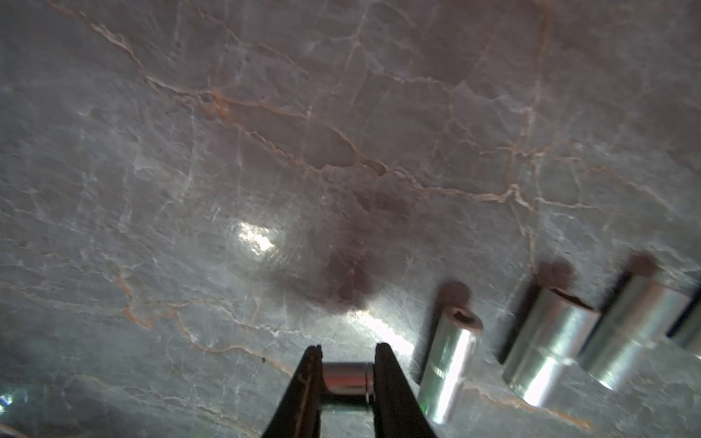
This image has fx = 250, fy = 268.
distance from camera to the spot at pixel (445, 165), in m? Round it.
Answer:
0.10m
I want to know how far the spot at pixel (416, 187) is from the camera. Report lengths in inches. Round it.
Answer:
4in
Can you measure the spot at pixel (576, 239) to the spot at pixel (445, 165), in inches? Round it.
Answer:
3in
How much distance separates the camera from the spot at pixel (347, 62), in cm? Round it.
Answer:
9cm
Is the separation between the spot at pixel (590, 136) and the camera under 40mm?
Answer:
no
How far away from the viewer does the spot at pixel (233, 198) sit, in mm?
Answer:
104mm
